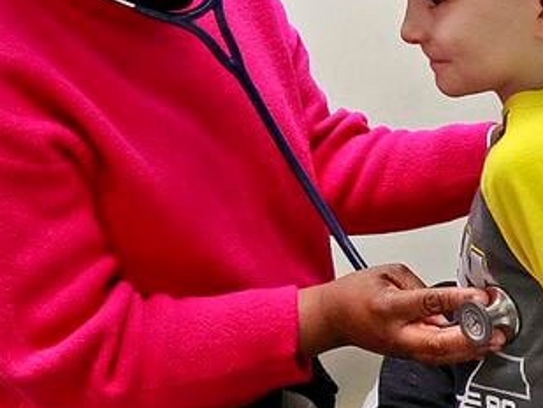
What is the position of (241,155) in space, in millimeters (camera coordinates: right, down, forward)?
(-35, -55, 1066)

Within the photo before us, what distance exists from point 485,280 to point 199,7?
1.37ft

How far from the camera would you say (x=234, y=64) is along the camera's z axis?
3.46ft

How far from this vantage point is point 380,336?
0.90m

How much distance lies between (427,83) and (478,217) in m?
0.88

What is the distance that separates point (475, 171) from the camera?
45.7 inches

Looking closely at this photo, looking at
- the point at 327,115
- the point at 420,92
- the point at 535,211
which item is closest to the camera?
the point at 535,211

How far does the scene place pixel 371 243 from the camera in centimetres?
187

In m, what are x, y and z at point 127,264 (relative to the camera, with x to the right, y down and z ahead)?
(-0.15, 0.06, 1.00)

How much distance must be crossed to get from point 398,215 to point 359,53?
0.66 metres

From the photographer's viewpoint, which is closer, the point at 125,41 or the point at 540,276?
the point at 540,276

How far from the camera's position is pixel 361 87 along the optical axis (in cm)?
180

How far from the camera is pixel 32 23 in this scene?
91 cm

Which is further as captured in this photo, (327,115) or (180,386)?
(327,115)

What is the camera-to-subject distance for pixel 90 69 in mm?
939

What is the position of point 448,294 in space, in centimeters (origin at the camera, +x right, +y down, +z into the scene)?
(16, 8, 88)

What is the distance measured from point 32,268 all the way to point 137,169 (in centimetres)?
15

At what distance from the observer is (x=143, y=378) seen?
0.90 meters

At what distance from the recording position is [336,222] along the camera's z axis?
1.13 meters

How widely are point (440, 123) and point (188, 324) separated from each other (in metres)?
0.99

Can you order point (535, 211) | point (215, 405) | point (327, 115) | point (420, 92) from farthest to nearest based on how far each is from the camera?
1. point (420, 92)
2. point (327, 115)
3. point (215, 405)
4. point (535, 211)

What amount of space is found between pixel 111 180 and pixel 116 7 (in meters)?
0.18

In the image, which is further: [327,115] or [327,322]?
[327,115]
